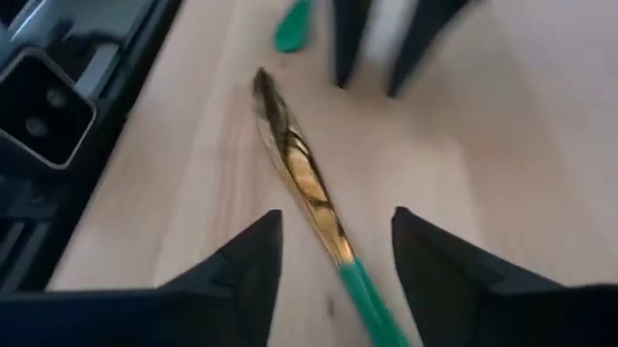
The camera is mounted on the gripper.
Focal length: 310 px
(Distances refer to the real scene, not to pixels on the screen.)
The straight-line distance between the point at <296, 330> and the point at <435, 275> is 2 inches.
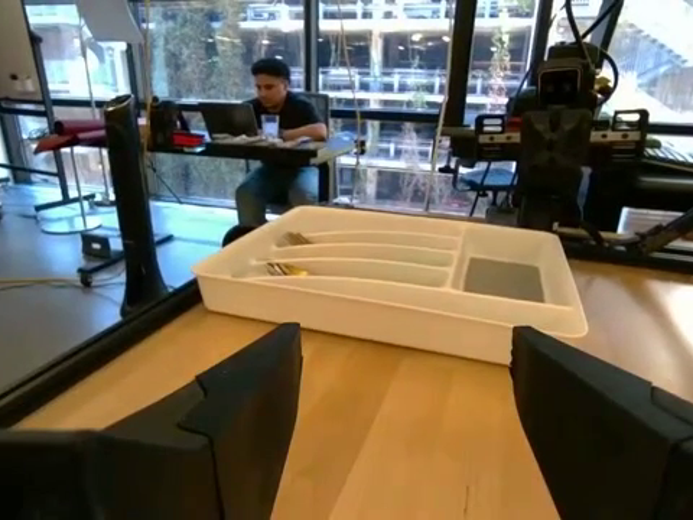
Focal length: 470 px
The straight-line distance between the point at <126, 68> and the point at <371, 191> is 83 inches.
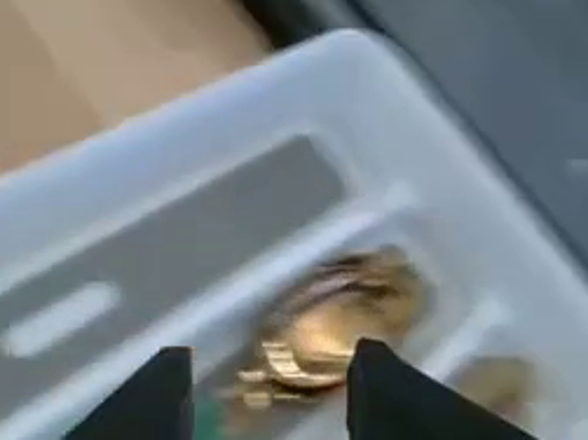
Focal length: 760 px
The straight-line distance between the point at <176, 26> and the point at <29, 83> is 3 inches.
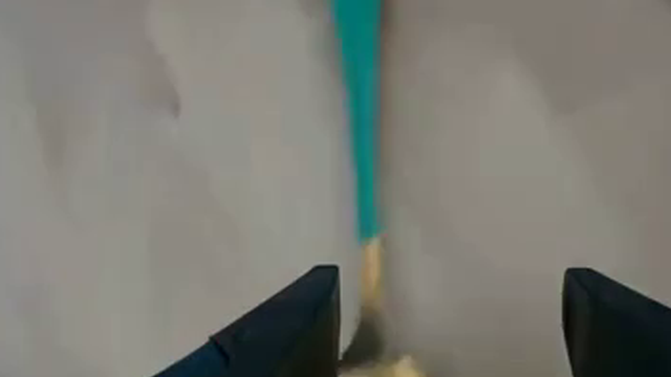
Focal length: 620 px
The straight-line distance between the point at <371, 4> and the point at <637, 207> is 4 inches.
